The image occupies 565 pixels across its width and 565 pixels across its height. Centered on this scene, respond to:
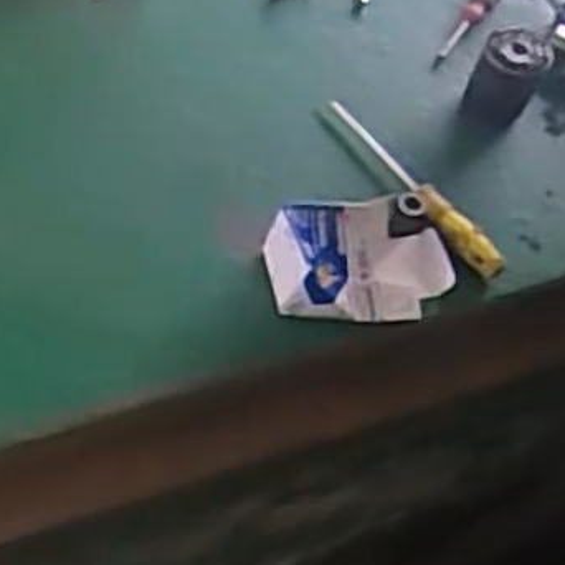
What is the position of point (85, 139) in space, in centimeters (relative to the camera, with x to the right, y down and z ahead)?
(-19.7, -14.3, 111.4)

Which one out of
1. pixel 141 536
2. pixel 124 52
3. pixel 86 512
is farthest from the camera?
pixel 124 52

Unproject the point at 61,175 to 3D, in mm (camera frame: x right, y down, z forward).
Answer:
(-215, -104, 1083)

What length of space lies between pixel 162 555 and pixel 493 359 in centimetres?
38.8

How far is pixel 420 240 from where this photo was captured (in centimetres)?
108.9

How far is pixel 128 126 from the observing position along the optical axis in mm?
1141

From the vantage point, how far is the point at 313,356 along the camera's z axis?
104.0cm

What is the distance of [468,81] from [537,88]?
0.07 metres

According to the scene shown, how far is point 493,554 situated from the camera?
1.77 m

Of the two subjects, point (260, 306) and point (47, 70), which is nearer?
point (260, 306)

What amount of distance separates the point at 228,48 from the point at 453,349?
16.13 inches

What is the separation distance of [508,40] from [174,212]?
372 millimetres

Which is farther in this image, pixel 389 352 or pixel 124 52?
pixel 124 52

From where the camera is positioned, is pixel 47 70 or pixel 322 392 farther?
pixel 47 70

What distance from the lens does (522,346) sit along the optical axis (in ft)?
3.65

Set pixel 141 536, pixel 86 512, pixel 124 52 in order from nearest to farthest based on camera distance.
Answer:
pixel 86 512
pixel 141 536
pixel 124 52

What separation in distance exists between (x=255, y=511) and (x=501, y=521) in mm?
596

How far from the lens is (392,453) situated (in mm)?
1215

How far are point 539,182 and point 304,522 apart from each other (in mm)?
445

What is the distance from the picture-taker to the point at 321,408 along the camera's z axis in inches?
41.42

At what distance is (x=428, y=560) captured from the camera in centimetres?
168.3

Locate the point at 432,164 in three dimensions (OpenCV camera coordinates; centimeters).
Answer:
(15.2, -12.1, 118.9)

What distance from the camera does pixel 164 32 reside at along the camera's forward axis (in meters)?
1.21
